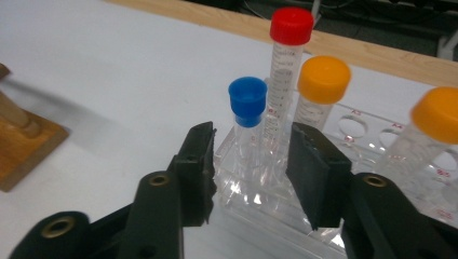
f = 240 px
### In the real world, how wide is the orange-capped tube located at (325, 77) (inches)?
0.7 inches

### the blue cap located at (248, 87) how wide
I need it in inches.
0.6 inches

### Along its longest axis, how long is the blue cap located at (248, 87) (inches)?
0.9 inches

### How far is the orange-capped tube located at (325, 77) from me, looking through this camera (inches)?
3.8 inches

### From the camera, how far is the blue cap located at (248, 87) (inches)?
4.0 inches

